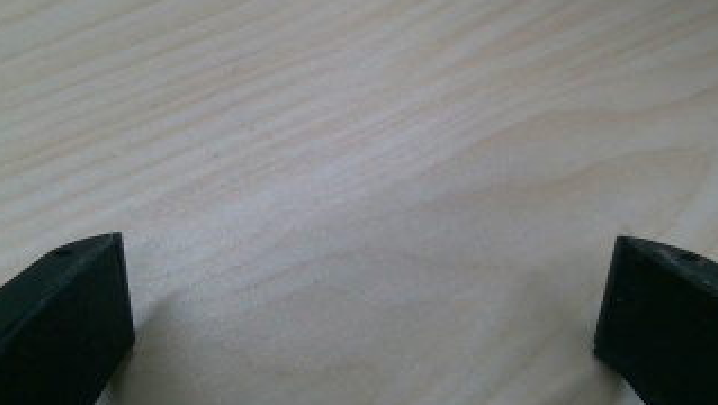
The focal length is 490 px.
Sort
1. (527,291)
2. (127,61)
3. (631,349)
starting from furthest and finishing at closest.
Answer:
(127,61)
(527,291)
(631,349)

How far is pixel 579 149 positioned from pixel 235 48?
0.09 meters

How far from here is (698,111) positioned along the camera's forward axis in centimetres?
13.1

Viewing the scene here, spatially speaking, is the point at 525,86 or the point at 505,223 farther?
the point at 525,86

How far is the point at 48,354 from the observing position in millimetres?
62

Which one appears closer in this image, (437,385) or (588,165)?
(437,385)

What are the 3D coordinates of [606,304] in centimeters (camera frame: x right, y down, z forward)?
(4.3, 1.8, 8.8)

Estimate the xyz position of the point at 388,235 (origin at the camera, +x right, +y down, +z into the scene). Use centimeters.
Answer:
(0.6, 0.7, 11.0)

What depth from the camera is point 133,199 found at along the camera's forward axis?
4.37 inches

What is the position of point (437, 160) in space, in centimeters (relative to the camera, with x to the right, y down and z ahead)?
(1.9, -1.0, 12.0)

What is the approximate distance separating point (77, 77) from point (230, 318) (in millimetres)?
81

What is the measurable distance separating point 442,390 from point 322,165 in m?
0.06

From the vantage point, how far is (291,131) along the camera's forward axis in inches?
4.83

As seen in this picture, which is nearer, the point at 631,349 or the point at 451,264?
the point at 631,349

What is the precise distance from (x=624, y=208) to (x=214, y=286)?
0.09 metres

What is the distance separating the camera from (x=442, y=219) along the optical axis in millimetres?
113

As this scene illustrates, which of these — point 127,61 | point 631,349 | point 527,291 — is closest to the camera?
point 631,349

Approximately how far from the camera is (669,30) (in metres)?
0.14

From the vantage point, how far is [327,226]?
0.363ft

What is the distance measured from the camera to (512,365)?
98mm

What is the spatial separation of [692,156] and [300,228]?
0.10 m

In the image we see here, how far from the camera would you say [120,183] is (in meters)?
0.11

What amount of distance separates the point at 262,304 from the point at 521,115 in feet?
0.26
